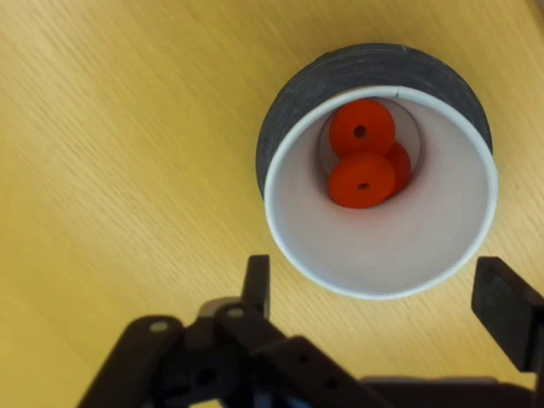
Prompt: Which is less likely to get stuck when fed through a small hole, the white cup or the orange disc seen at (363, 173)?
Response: The orange disc

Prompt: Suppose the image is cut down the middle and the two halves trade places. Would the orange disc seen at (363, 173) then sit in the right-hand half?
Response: No

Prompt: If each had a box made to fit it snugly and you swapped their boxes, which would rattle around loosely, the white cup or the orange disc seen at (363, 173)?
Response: The orange disc

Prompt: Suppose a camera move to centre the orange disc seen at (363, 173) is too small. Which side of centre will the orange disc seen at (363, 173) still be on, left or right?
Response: Right

